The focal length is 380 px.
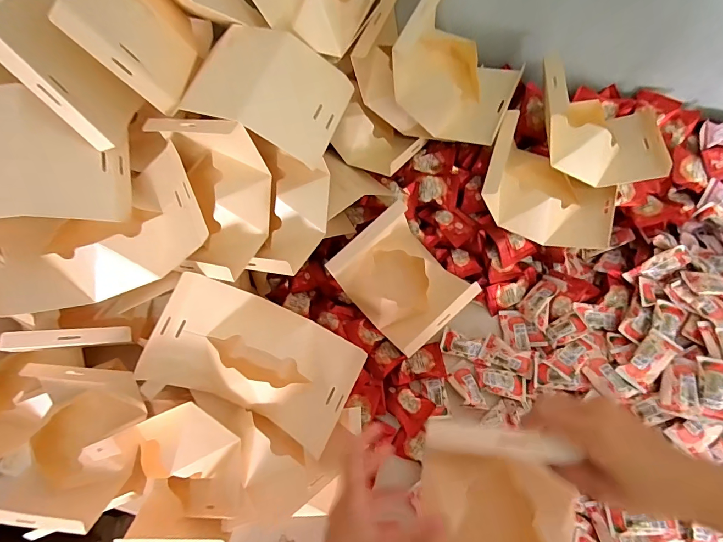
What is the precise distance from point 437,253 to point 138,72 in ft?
1.37

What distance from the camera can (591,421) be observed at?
262 millimetres

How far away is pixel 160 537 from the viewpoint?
44.4 centimetres

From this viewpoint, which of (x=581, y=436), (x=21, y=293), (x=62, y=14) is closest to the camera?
(x=581, y=436)

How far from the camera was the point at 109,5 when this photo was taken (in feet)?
1.17

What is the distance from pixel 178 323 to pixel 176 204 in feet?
0.43

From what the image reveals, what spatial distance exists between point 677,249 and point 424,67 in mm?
401

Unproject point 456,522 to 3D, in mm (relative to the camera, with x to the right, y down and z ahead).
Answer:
(75, 199, 297)

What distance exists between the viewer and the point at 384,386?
1.707 feet

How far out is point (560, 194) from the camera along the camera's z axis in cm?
50.7

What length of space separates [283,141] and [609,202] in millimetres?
413

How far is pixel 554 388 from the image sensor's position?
502mm

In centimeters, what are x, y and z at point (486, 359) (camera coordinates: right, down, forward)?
(17.7, 12.5, 53.2)

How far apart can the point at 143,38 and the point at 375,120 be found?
0.29 metres

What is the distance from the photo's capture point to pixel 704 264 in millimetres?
503

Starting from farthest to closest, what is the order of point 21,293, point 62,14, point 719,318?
point 719,318 > point 21,293 > point 62,14

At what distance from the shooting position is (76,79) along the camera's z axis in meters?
0.36

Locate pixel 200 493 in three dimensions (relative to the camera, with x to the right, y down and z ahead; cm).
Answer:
(-19.2, 26.6, 44.9)

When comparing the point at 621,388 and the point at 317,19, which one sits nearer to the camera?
the point at 317,19

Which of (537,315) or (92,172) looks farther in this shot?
(537,315)

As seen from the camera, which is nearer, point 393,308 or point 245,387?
point 245,387

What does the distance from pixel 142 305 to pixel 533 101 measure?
23.98 inches

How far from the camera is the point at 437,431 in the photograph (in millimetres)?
296
